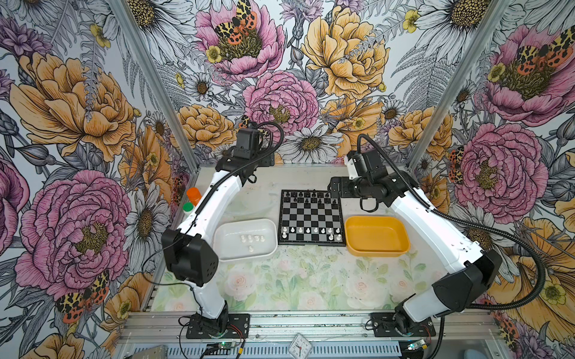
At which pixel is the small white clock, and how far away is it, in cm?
(299, 348), 69.5 cm
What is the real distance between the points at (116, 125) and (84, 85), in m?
0.135
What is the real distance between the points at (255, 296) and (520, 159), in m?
0.955
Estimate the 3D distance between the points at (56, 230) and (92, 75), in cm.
43.2
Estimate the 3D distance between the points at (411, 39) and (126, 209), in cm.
117.4
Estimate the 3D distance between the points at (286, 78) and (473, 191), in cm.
85.1
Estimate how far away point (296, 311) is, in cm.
78.6
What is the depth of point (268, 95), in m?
0.984
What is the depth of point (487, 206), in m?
0.797
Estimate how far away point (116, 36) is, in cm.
73.4
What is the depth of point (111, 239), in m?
0.706
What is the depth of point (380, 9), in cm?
76.7
